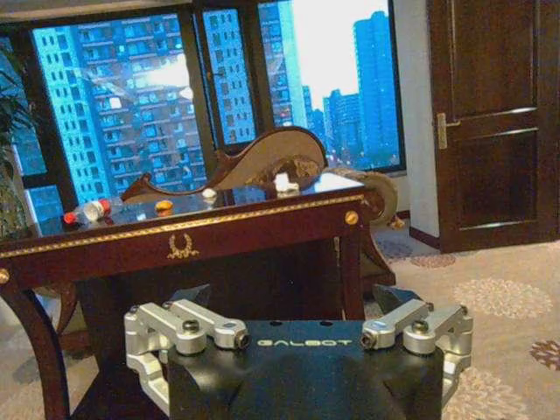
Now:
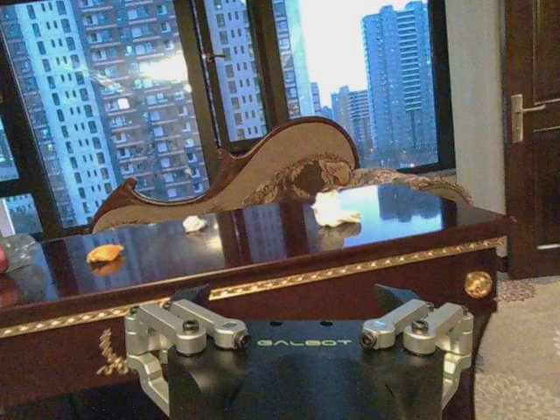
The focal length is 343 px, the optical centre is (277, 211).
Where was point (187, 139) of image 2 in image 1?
[179, 140]
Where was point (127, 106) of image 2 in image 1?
[118, 105]
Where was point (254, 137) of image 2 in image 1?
[245, 141]
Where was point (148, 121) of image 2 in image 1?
[140, 121]
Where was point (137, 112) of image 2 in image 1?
[129, 112]
